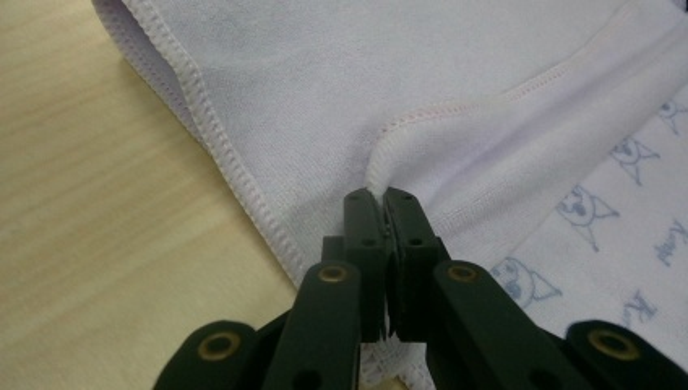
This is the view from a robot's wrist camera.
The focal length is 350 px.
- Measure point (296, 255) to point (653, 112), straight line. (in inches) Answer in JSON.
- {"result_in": 8.8}
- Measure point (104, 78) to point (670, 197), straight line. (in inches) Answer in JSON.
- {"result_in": 10.1}
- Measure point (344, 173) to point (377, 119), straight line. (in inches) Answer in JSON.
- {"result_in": 1.2}
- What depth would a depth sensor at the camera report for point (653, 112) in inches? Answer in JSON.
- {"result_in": 7.8}
